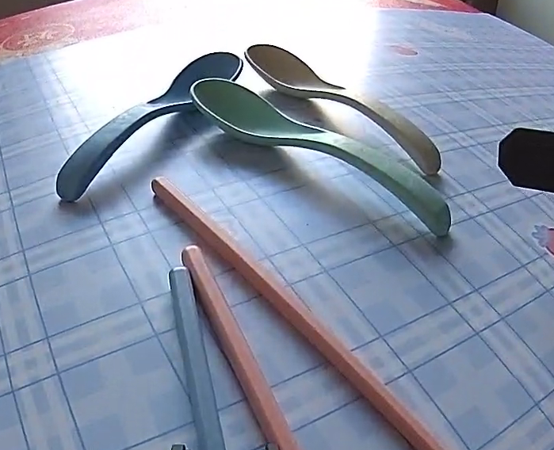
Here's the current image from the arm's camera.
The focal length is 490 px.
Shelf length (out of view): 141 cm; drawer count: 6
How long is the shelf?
The shelf is 141 cm long.

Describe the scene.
Three curved spoons lie close together on a table with a checked cover. Three chopstick-like sticks lie in front of them, and a dark object shows at the right edge. Bright light shines on the far part of the table.

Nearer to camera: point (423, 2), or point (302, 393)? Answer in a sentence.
Of point (423, 2) and point (302, 393), the camera is closer to point (302, 393).

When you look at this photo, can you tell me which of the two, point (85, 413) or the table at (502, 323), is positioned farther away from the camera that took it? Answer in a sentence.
Of point (85, 413) and the table at (502, 323), the camera is farther from the table at (502, 323).

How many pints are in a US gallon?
8 pints

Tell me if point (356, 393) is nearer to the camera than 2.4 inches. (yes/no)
no

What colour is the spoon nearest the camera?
The nearest spoon is light green.

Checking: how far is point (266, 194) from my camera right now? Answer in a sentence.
The camera sees point (266, 194) at a depth of 8.5 inches.

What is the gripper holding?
Nothing that can be seen

